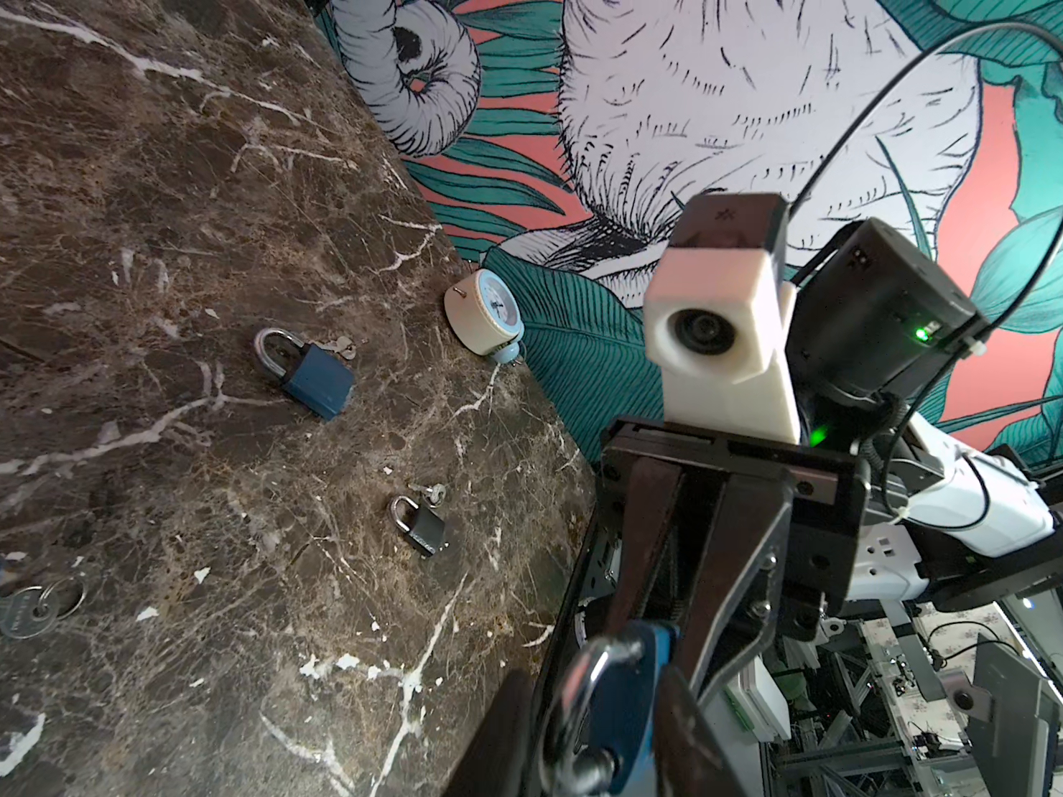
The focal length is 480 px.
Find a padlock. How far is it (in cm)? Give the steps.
Position in the image: (320, 378)
Edges: (285, 391), (317, 346)
Size in the image = √((317 - 285)² + (391 - 346)²) = 55 px
Actual size ≈ 4.1 cm
Depth = focal length · actual size / size in the image = 480 · 4.1 / 55 = 35.8 cm
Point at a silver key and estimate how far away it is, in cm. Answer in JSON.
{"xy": [19, 614], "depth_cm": 19.9}
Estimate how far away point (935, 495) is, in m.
0.322
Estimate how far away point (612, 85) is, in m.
0.604
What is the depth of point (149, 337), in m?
0.289
